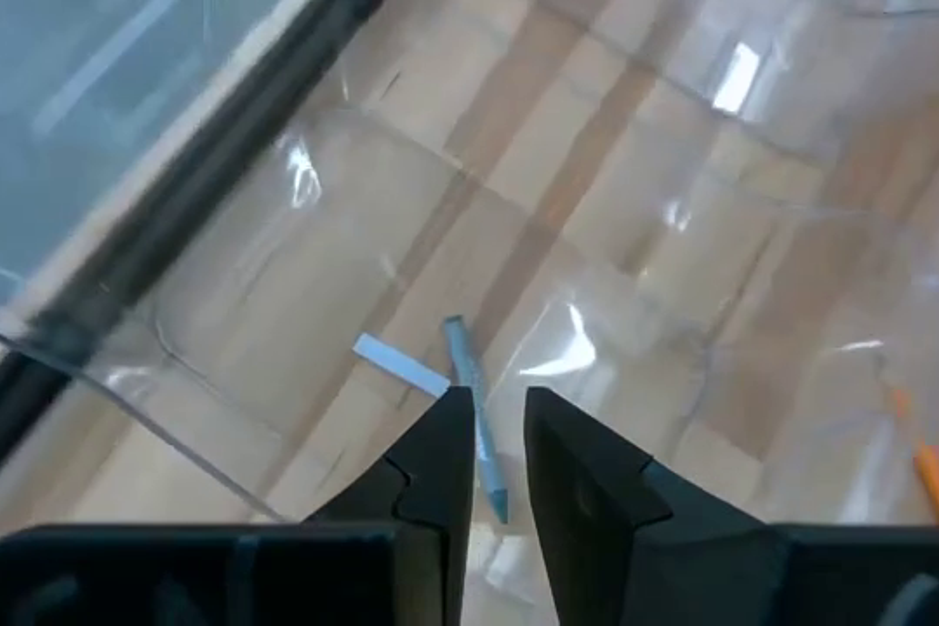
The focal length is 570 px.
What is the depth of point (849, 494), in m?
0.251
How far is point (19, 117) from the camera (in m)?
0.258
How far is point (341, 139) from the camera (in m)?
0.270
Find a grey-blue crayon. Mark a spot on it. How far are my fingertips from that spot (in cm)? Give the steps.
Where the fingertips would meet: at (508, 417), depth ≈ 11.0 cm
Grey-blue crayon: at (458, 336), depth ≈ 25.2 cm
Forward = object depth − fingertip depth = 25.2 − 11.0 = 14.2 cm
Right of the fingertips ≈ -0.9 cm
Down from the fingertips ≈ -1.1 cm
Straight-line distance = √(forward² + right² + down²) = √(14.2² + (-0.9)² + (-1.1)²) = 14.3 cm
